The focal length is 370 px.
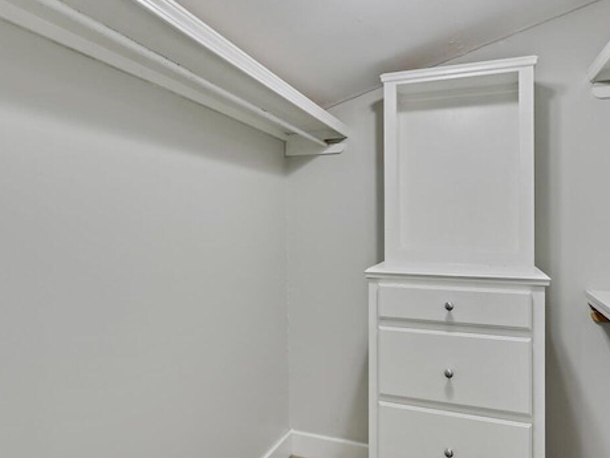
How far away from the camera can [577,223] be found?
1.48 m

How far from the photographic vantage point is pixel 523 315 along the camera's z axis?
121cm

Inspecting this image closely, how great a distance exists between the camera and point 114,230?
107cm

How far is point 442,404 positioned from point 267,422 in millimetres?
892

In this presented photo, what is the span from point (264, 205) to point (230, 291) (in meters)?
0.47

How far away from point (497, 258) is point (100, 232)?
144 centimetres

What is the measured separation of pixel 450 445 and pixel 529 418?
0.29 meters

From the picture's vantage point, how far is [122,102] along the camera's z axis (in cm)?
111

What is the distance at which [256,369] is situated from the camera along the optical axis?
1.72m

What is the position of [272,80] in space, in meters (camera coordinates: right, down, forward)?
(-0.10, -0.50, 1.25)

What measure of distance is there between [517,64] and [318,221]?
1113 mm

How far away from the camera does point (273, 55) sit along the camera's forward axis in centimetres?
142

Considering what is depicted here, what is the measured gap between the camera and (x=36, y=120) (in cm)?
90

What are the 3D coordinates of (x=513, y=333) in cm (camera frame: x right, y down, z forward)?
(73, 36, 122)

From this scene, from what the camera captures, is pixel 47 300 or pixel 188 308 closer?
pixel 47 300

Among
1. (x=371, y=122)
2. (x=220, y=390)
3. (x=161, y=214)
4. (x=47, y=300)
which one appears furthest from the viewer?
(x=371, y=122)

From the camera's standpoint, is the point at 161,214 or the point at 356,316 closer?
the point at 161,214

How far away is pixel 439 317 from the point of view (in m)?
1.30

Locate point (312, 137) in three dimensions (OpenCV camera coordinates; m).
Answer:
(0.04, -0.44, 1.79)

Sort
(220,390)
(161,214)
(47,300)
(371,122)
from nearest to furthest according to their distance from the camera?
(47,300), (161,214), (220,390), (371,122)

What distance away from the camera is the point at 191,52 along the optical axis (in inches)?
39.9

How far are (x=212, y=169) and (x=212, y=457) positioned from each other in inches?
43.2

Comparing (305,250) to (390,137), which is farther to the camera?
(305,250)
